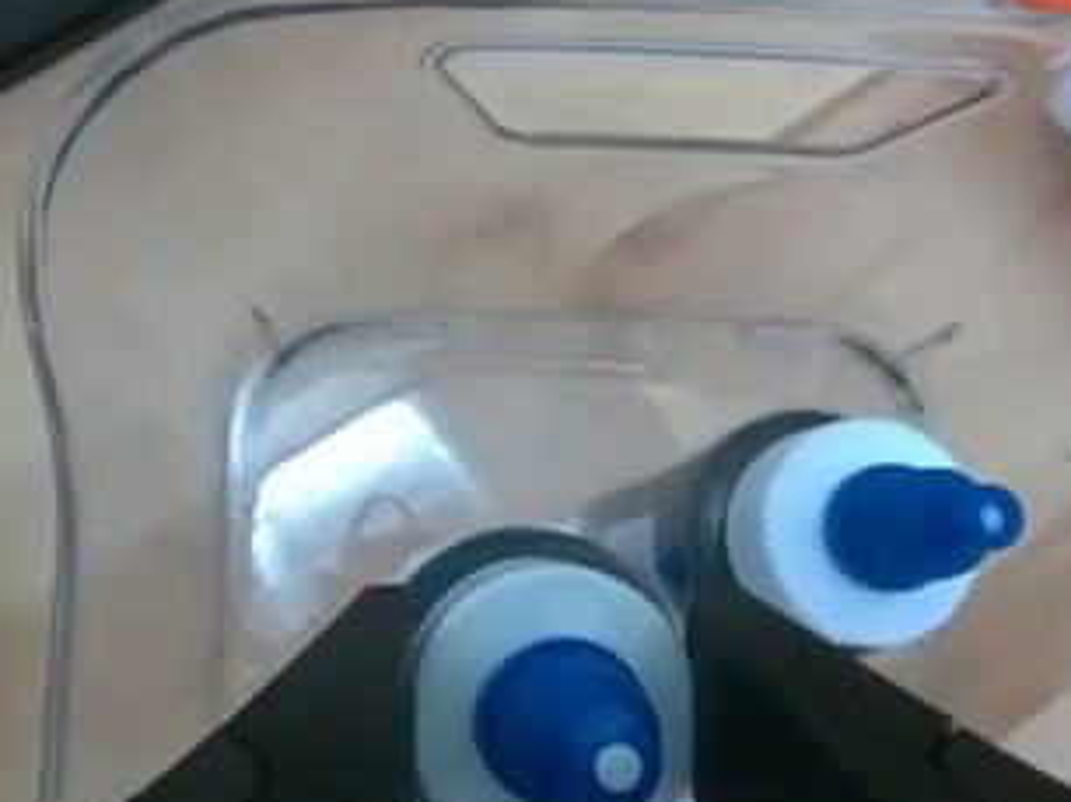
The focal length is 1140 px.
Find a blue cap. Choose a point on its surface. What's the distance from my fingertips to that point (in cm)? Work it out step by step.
Where the fingertips would meet: at (560, 630), depth ≈ 11.0 cm
Blue cap: at (561, 716), depth ≈ 8.8 cm
Forward = object depth - fingertip depth = 8.8 - 11.0 = -2.2 cm
Right of the fingertips ≈ -0.2 cm
Down from the fingertips ≈ 0.3 cm
Total distance = √(forward² + right² + down²) = √((-2.2)² + (-0.2)² + 0.3²) = 2.2 cm
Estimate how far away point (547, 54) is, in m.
0.248
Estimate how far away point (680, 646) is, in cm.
9.8
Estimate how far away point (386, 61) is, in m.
0.246
